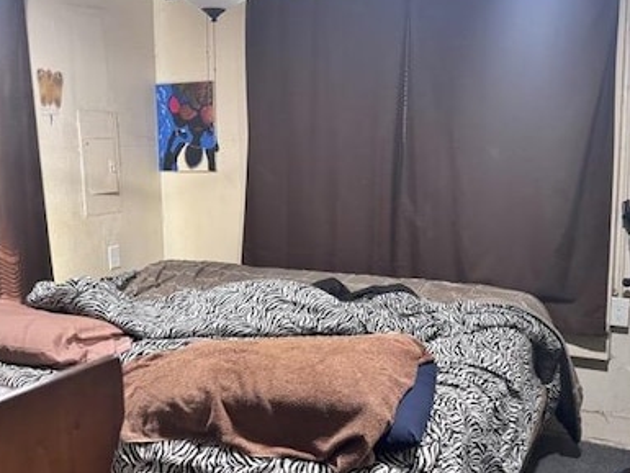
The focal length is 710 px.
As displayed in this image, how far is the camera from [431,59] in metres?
3.29

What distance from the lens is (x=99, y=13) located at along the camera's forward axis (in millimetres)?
3557

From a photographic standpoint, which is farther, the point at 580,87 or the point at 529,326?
the point at 580,87

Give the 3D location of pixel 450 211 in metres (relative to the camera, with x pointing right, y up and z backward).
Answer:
(0.62, 0.11, -3.34)

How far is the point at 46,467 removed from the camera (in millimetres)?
690

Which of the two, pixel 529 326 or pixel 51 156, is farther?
pixel 51 156

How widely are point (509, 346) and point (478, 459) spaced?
0.69m

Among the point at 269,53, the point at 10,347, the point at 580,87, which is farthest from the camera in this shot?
the point at 269,53

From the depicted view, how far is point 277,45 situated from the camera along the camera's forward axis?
3.58 m

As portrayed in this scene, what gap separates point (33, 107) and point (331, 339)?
2.04m

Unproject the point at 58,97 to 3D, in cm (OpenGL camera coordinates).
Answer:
(-124, 67, -334)

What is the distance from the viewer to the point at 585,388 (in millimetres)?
3264

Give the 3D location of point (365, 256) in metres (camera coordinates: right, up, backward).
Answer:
(0.25, -0.10, -3.52)

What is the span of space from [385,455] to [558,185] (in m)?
1.98

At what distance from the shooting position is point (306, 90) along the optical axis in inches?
139

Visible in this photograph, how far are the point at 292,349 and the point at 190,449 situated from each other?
348mm

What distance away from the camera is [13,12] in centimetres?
307

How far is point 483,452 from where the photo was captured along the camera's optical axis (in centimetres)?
169

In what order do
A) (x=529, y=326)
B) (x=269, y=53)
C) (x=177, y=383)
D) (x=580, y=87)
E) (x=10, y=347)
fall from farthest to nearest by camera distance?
(x=269, y=53), (x=580, y=87), (x=529, y=326), (x=10, y=347), (x=177, y=383)

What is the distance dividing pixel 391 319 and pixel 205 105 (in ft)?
6.70

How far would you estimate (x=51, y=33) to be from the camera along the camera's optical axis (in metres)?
3.30

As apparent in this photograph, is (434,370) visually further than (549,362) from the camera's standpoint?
No

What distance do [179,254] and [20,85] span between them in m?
1.38
